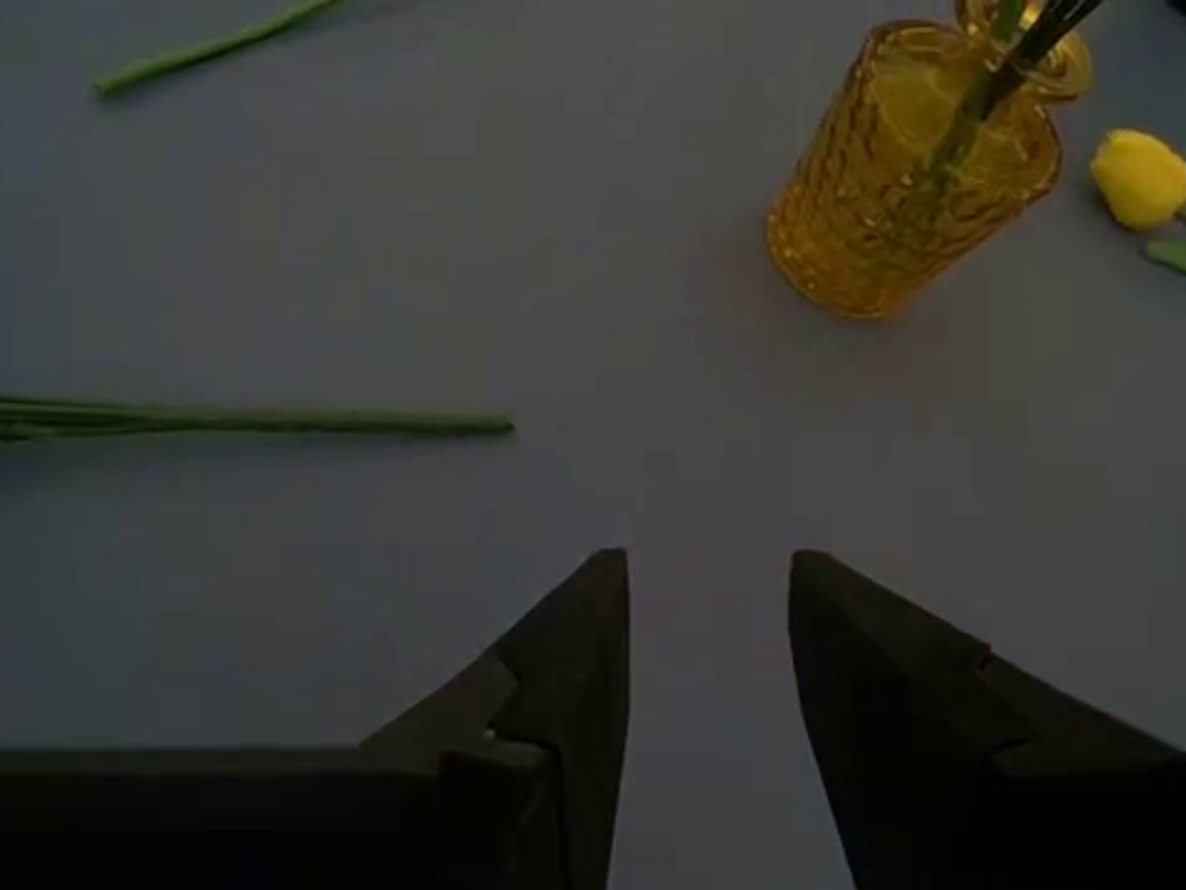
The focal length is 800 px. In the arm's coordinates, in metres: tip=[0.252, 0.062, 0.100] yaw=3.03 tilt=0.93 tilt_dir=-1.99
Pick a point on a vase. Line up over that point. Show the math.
Vase: at (917, 174)
Where the gripper would land: (518, 739)
Offset right in the image ≈ 0.090 m
Offset up in the image ≈ 0.154 m
Image right, in the arm's axes = (cos(yaw), sin(yaw)) = (cos(3.03), sin(3.03)) = (-0.994, 0.111)
Image up, in the arm's axes = (-sin(yaw), cos(yaw)) = (-0.111, -0.994)
Move = offset right * image right + offset up * image up = 0.090 * (-0.994, 0.111) + 0.154 * (-0.111, -0.994) = (-0.107, -0.143) m
Goal = tip + move = (0.252, 0.062) + (-0.107, -0.143) = (0.145, -0.081) m
Length of the move = sqrt((-0.107)^2 + (-0.143)^2) = 0.179 m
Lined up already (within 0.02 m)? 0.179 >= 0.02, so no
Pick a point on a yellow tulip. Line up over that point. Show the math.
Yellow tulip: at (1142, 174)
Where the gripper would land: (518, 739)
Offset right in the image ≈ 0.271 m
Offset up in the image ≈ 0.265 m
Image right, in the arm's axes = (cos(yaw), sin(yaw)) = (cos(3.03), sin(3.03)) = (-0.994, 0.111)
Image up, in the arm's axes = (-sin(yaw), cos(yaw)) = (-0.111, -0.994)
Move = offset right * image right + offset up * image up = 0.271 * (-0.994, 0.111) + 0.265 * (-0.111, -0.994) = (-0.299, -0.233) m
Goal = tip + move = (0.252, 0.062) + (-0.299, -0.233) = (-0.047, -0.171) m
Length of the move = sqrt((-0.299)^2 + (-0.233)^2) = 0.379 m
Lined up already (within 0.02 m)? 0.379 >= 0.02, so no
